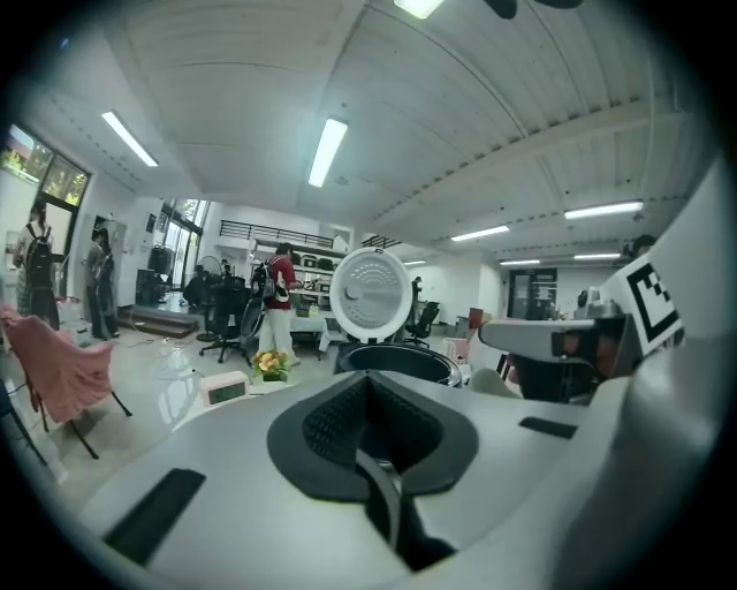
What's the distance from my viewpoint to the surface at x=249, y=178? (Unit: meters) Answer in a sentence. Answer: That's 2.35 m.
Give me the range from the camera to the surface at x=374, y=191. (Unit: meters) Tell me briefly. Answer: 2.84 m from the camera.
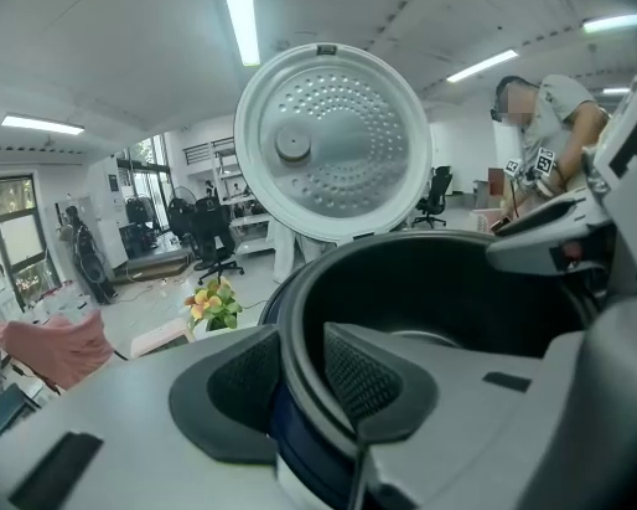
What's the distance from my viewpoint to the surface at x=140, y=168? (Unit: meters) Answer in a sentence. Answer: That's 3.15 m.
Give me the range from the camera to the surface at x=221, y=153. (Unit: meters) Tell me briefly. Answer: 2.59 m from the camera.
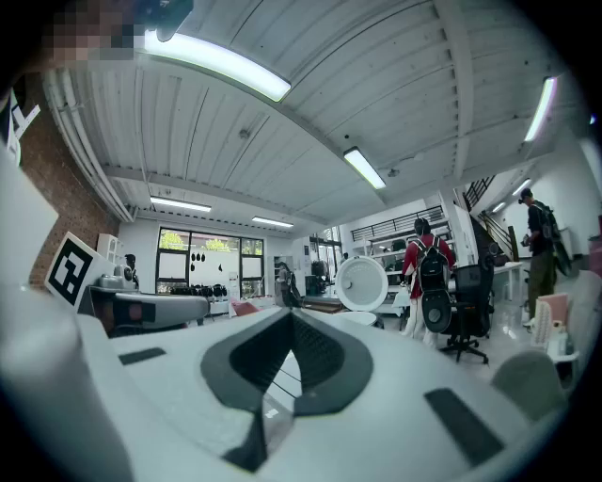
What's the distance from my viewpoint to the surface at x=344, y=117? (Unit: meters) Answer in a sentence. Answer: That's 1.34 m.
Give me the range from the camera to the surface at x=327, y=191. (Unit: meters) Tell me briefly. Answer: 2.97 m from the camera.
